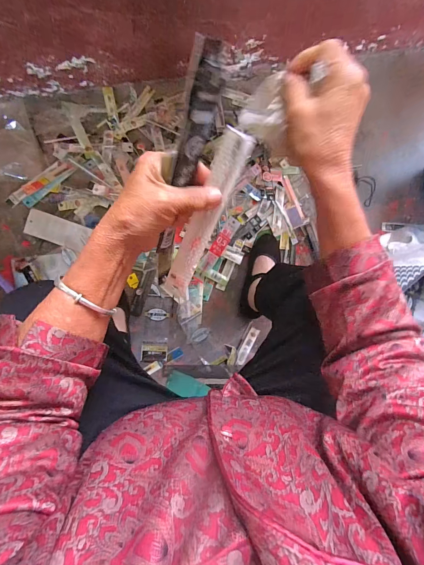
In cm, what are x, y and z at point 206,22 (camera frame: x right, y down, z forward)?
(-1.3, -60.2, 65.4)

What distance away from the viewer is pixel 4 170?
2.342ft

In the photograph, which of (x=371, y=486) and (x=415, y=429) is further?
(x=415, y=429)

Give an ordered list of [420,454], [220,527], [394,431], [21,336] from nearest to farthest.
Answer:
[220,527]
[420,454]
[394,431]
[21,336]

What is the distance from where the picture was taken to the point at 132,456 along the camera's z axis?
0.22m

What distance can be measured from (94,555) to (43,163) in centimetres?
85.1

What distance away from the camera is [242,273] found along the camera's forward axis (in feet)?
2.59

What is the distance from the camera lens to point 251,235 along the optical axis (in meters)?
0.79

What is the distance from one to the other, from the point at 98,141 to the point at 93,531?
830 mm

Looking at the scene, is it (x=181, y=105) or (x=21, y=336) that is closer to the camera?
(x=21, y=336)

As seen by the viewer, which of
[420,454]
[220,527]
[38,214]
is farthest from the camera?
[38,214]

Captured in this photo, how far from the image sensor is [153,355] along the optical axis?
2.433 feet

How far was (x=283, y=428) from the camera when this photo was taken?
236 millimetres

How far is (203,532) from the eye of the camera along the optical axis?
149mm

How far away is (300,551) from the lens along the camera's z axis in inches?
4.91

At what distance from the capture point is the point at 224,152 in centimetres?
24.7

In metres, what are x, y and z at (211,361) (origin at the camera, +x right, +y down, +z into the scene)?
(0.000, 0.212, 0.762)

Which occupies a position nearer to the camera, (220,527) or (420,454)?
(220,527)

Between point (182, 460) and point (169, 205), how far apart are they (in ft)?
0.66

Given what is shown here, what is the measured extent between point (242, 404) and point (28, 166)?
0.79 metres

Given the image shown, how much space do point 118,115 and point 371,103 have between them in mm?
831

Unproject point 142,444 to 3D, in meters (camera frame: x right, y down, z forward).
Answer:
(-0.057, 0.134, 0.234)

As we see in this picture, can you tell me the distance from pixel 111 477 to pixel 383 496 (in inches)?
6.82
